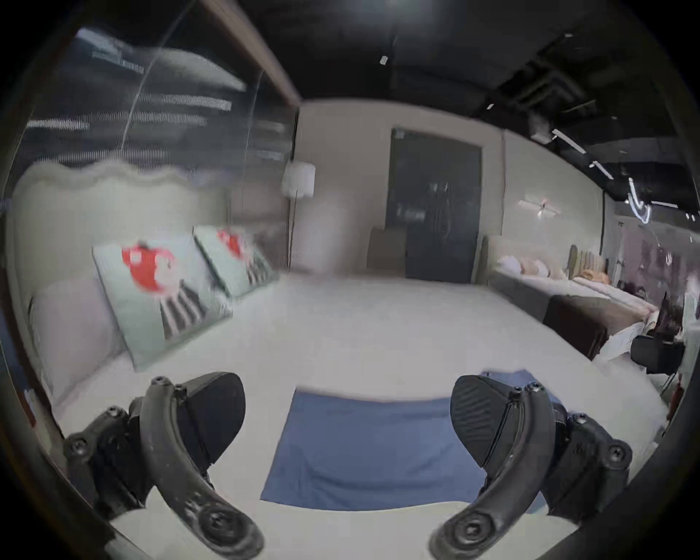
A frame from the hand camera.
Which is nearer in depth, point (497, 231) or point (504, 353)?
point (504, 353)
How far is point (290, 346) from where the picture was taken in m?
approx. 0.56 m
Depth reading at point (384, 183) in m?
approx. 2.64 m
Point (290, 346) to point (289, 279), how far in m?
approx. 0.70 m
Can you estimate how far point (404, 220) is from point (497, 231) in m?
approx. 1.55 m
